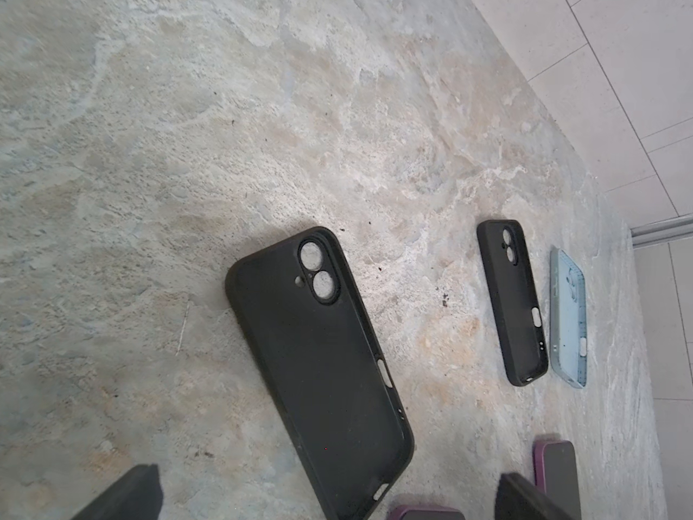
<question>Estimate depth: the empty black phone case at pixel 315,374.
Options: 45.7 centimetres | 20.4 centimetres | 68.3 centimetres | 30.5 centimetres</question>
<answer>20.4 centimetres</answer>
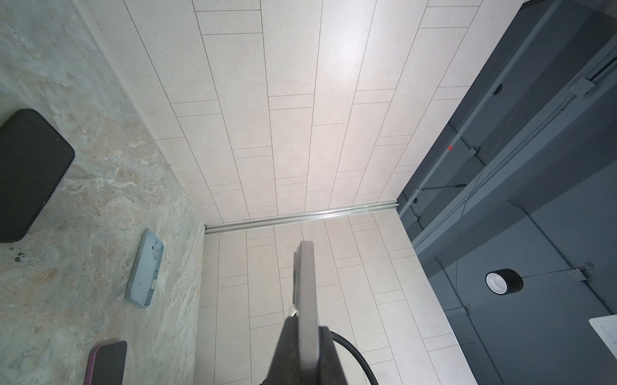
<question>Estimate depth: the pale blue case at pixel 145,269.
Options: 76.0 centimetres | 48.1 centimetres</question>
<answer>48.1 centimetres</answer>
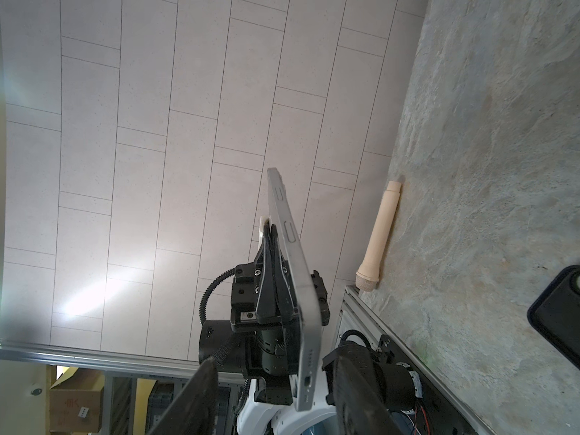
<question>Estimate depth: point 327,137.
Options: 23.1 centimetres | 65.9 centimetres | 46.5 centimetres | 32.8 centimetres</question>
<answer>65.9 centimetres</answer>
